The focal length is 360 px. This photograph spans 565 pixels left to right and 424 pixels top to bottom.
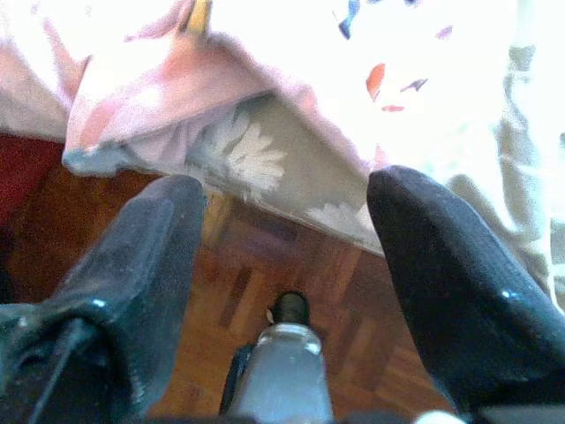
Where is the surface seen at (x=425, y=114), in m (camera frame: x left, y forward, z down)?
(-0.107, 0.255, -0.069)

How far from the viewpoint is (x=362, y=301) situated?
69.8 centimetres

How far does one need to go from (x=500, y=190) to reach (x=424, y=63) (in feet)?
0.360

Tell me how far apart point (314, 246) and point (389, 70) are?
0.500 metres

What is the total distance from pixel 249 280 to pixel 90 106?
0.524 meters

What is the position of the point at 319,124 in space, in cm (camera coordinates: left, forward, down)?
(-2.5, 22.0, -5.3)

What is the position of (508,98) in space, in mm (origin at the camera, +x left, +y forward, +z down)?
(-167, 253, -80)

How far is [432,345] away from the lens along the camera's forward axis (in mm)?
71

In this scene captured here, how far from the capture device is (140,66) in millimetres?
217

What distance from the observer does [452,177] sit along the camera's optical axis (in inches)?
9.94

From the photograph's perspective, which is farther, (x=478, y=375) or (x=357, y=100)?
(x=357, y=100)

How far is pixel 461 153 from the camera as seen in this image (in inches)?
10.10

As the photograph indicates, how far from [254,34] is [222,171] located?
0.140 metres

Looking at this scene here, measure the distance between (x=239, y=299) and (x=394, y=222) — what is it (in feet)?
2.133

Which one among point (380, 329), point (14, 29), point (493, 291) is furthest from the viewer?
point (380, 329)

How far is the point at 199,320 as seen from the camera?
27.79 inches

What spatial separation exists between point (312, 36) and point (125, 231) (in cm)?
16.5

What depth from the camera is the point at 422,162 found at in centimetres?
25.4

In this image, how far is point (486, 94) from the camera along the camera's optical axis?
253 millimetres

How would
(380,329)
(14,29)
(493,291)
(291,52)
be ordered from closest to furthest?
(493,291)
(291,52)
(14,29)
(380,329)

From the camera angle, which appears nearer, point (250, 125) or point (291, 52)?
point (291, 52)

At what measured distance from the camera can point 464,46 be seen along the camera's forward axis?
0.833ft
